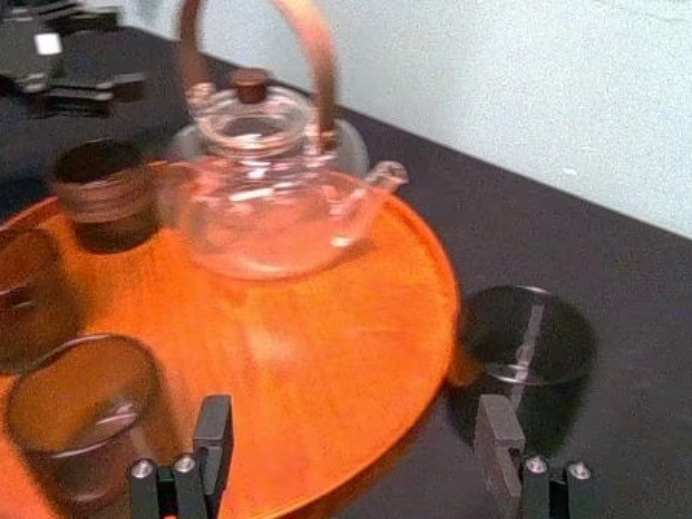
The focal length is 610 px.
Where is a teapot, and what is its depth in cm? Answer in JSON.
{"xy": [274, 203], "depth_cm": 37.3}
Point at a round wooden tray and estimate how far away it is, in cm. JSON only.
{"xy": [328, 360], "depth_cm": 34.5}
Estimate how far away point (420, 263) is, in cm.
41.1
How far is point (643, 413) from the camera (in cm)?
31.1
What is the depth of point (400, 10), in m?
0.54
